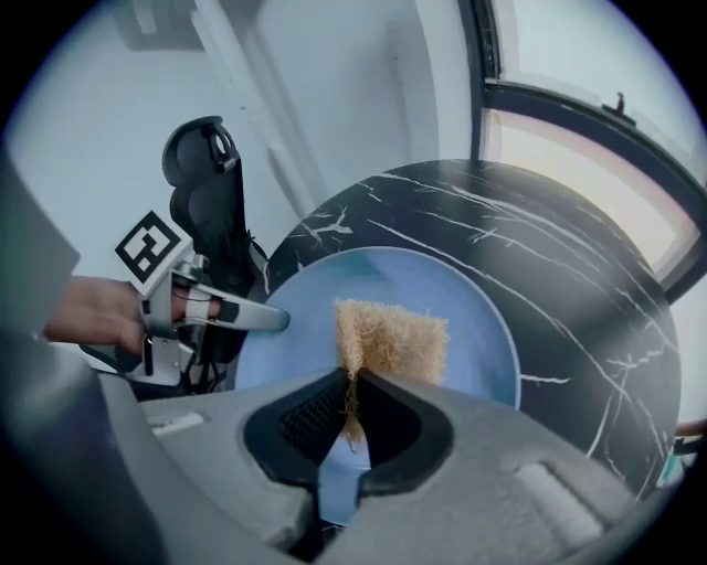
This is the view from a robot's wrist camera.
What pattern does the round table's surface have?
It is black with thin white veins, like marble.
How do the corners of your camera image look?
Dark, with a rounded fisheye border.
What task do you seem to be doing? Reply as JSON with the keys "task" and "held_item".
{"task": "wiping or scrubbing a plate", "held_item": "tan, fibrous scrubbing pad"}
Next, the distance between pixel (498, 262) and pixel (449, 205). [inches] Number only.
5.2
